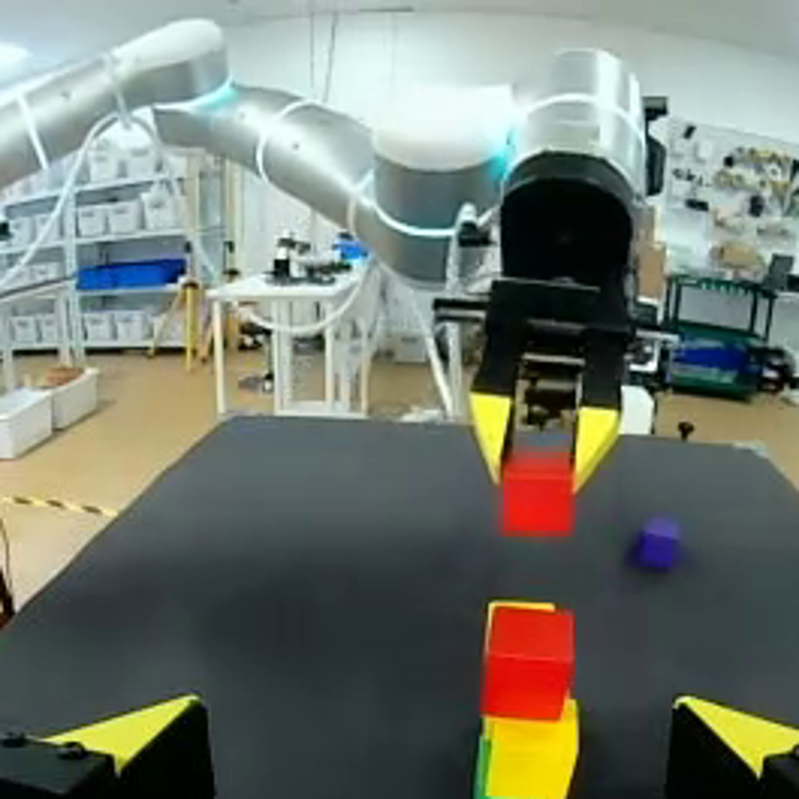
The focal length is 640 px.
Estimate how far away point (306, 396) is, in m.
3.267
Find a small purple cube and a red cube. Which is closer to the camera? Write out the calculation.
Small purple cube: pixel (655, 553), depth ~ 48.5 cm
Red cube: pixel (535, 640), depth ~ 21.6 cm
Comparison: 21.6 < 48.5
Closer to the camera: red cube
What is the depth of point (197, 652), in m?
0.365
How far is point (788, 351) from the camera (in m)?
4.248
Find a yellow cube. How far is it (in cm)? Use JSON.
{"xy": [535, 755], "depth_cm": 20.8}
